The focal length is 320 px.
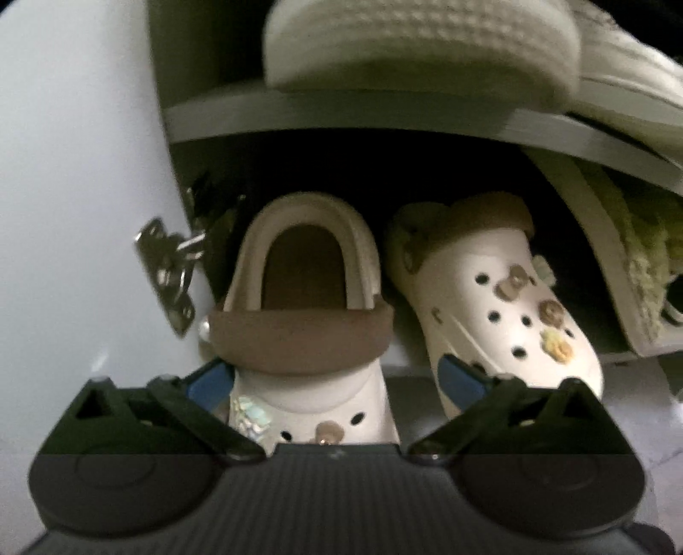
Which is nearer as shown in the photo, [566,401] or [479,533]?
[479,533]

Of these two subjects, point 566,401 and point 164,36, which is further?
point 164,36

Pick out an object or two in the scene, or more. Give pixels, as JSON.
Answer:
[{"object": "green fuzzy slipper", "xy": [640, 239]}, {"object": "white shoe", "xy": [418, 47]}]

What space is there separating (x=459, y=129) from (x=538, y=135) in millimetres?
48

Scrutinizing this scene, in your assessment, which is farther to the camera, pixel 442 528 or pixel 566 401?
pixel 566 401

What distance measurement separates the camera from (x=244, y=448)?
0.063 m

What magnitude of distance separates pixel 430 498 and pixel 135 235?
0.599ft

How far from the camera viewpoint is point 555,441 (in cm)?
5.4

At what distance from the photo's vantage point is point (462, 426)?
7.1 cm

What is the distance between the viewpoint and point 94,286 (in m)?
0.123

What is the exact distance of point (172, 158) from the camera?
0.581 ft

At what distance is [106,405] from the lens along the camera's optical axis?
6.8 cm

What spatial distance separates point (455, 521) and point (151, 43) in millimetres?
250

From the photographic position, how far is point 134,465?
0.048m

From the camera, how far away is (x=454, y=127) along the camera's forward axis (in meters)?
0.152

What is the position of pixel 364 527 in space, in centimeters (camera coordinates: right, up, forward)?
(0.4, -4.1, 4.2)

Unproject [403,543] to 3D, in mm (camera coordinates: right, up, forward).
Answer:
(10, -42, 38)

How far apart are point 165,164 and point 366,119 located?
0.417ft
